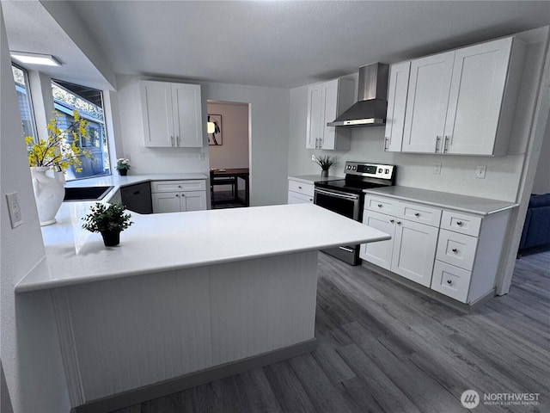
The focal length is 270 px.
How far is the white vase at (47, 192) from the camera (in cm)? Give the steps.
Edges: (45, 166), (54, 223)
Physical size ≈ 34.5 cm
Size in the image = sqrt((54 - 45)^2 + (223 - 166)^2) = 58 px
Distance from the camera = focal length * physical size / size in the image = 270 * 34.5 / 58 = 160.6 cm
